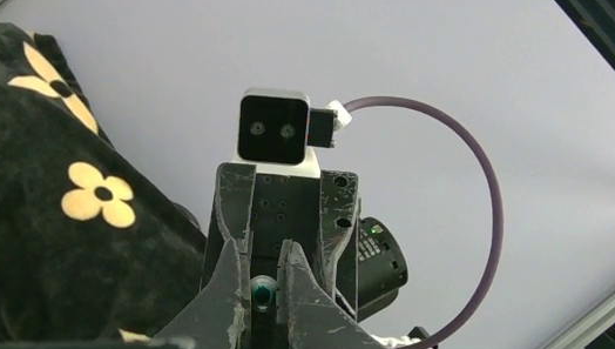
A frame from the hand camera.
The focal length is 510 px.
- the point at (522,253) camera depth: 33.6 in
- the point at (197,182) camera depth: 33.0 in
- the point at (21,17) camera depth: 32.2 in
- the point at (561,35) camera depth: 33.3 in
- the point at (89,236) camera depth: 24.3 in
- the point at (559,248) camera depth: 33.7 in
